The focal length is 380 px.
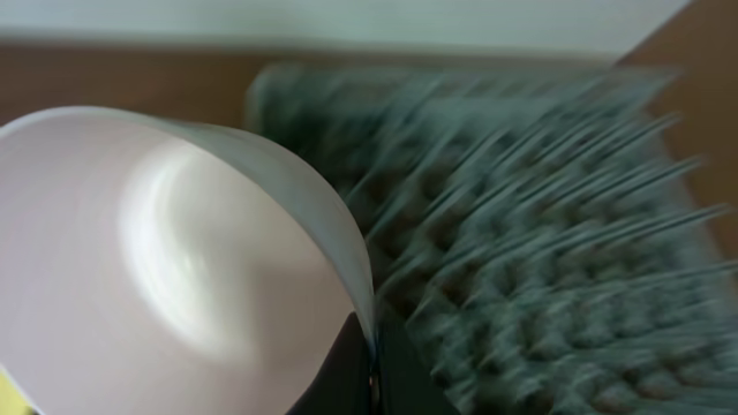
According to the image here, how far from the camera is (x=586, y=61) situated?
0.528 meters

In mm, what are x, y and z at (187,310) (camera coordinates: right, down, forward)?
(-69, 41, 144)

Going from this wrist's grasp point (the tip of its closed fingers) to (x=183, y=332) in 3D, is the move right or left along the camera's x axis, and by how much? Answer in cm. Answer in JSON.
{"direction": "left", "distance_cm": 7.0}

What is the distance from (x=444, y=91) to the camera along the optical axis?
0.359 meters

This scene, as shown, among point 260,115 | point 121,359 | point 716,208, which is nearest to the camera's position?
point 121,359

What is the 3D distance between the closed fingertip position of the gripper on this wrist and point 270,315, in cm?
6.2

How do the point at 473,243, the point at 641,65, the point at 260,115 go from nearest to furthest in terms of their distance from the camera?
the point at 260,115 < the point at 473,243 < the point at 641,65

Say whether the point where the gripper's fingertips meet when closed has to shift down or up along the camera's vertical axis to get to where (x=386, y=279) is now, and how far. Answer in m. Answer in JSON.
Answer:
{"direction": "down", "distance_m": 0.034}

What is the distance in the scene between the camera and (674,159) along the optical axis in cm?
48.5

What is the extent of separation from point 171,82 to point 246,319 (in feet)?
1.122

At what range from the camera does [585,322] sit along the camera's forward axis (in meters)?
0.374

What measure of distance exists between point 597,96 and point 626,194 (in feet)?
0.400

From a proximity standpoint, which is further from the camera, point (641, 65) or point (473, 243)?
point (641, 65)

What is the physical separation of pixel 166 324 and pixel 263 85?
0.220 metres

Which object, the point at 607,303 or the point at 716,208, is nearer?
the point at 607,303

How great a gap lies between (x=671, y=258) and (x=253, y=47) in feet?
1.715

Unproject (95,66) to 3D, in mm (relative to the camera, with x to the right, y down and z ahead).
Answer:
(-276, -142, 378)

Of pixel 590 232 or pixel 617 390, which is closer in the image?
pixel 617 390

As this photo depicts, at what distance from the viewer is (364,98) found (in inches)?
13.29

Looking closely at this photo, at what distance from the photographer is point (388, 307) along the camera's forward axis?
34.0 cm

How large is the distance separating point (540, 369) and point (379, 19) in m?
0.383

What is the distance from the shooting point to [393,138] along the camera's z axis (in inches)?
14.40

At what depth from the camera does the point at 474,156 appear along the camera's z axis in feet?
1.338

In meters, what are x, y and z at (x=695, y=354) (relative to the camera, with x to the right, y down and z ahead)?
(0.337, 0.152, 0.379)

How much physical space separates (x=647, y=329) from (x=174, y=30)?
0.563m

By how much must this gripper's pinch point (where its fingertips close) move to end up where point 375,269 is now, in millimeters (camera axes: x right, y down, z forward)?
(9, 24, 255)

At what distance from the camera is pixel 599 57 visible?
1.728 ft
